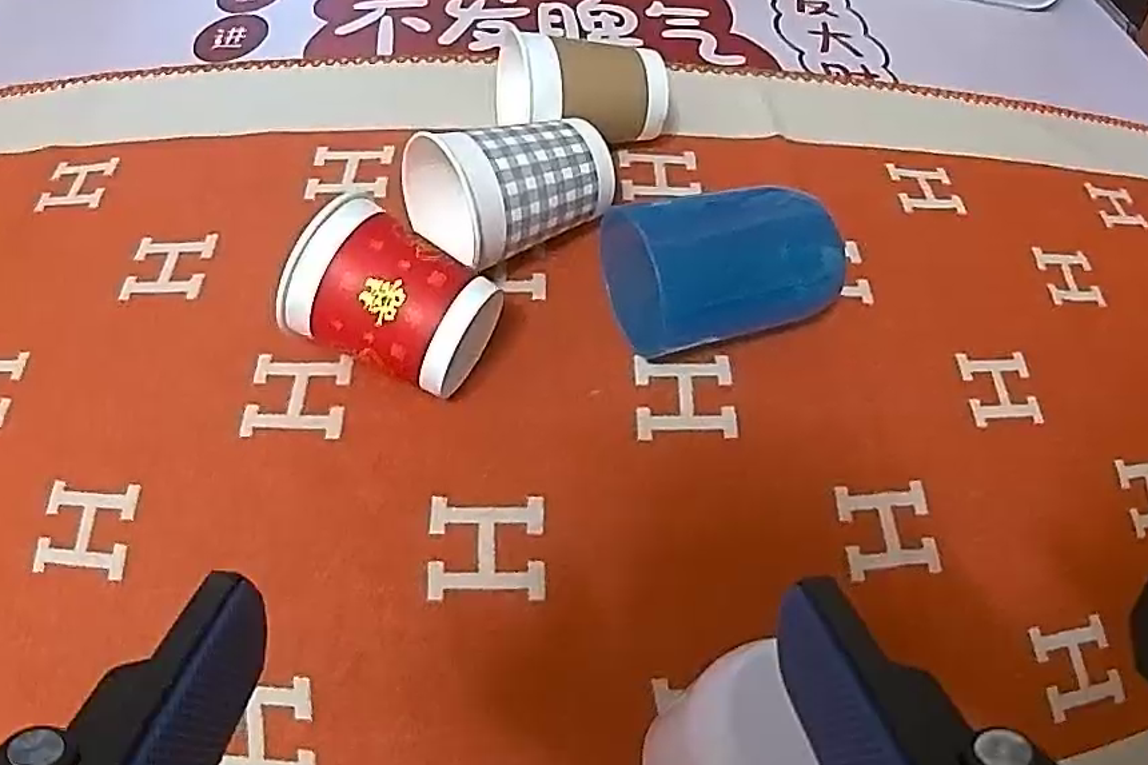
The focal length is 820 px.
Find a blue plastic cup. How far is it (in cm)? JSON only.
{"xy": [713, 266], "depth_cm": 34.7}
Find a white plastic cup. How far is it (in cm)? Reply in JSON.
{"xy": [728, 761], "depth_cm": 20.1}
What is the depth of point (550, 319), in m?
0.395
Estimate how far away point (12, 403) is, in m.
0.352
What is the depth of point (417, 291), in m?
0.329
